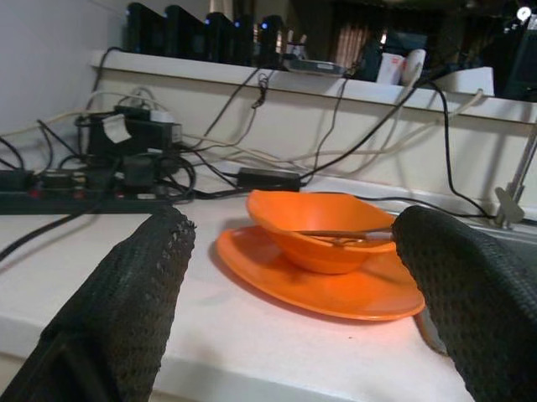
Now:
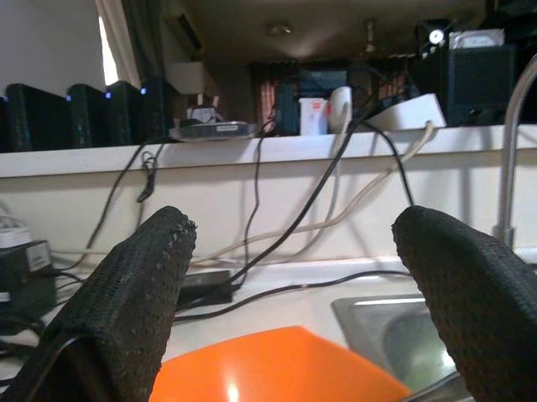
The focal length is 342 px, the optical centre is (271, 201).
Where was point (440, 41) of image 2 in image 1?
[525, 19]
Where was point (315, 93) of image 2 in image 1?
[396, 50]
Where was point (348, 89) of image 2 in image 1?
[424, 52]
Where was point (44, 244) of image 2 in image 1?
[179, 126]
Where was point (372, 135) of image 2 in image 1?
[432, 92]
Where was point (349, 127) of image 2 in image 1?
[416, 83]
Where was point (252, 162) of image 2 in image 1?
[335, 97]
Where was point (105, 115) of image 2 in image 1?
[231, 39]
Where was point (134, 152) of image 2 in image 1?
[252, 73]
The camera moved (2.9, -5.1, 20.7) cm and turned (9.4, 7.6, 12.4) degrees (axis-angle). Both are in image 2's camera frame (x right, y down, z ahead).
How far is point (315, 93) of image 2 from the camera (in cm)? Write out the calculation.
In image 1: (396, 50)
Lens distortion: small
Without the rotation = (396, 50) rotated by (-9.4, -7.6, -12.4) degrees = (315, 100)
Disparity in y = 100 - 93 = 7 px, too small to triangulate
Depth by eye ≈ 56.5 cm
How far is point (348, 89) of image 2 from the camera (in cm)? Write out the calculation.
In image 1: (424, 52)
Lens distortion: small
Without the rotation = (424, 52) rotated by (-9.4, -7.6, -12.4) degrees = (340, 98)
Disparity in y = 98 - 89 = 9 px, too small to triangulate
Depth by eye ≈ 51.9 cm
